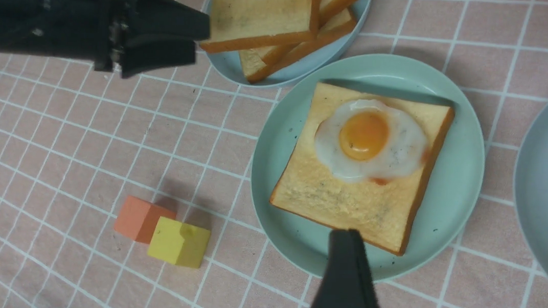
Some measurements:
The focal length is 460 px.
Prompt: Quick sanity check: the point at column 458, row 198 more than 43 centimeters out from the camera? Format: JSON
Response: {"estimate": false}

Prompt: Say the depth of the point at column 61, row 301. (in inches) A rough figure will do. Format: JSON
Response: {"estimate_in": 19}

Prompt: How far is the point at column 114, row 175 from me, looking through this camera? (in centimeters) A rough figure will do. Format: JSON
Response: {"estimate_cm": 52}

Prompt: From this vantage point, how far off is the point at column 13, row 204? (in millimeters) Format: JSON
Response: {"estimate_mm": 591}

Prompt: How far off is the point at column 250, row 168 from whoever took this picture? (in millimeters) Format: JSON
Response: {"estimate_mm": 432}

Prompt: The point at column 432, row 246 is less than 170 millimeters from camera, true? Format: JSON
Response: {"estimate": false}

